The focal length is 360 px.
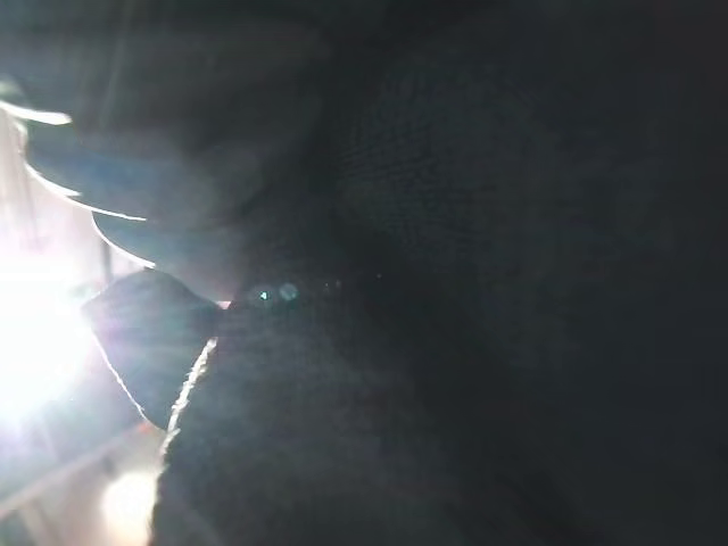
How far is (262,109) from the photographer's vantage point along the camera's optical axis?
0.218ft

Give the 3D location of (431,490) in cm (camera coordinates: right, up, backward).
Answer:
(1.1, -2.6, -4.7)

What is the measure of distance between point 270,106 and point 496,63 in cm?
4.1

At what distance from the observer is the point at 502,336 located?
66 mm

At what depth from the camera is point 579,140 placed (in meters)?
0.06

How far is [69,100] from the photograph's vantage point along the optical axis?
61 millimetres

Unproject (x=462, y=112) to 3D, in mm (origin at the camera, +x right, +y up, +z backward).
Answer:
(21, 32, -66)

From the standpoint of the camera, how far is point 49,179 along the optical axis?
0.243 feet

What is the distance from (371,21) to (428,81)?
0.01 m

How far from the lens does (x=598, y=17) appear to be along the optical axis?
5.6cm

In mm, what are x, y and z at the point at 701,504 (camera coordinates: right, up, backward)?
(55, -33, -54)

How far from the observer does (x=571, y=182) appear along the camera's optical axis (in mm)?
61

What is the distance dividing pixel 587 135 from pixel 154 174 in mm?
78

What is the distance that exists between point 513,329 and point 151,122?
0.241 ft

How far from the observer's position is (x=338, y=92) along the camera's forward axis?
6.9 cm

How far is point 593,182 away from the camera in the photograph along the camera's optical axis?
60mm

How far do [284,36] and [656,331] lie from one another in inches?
2.95
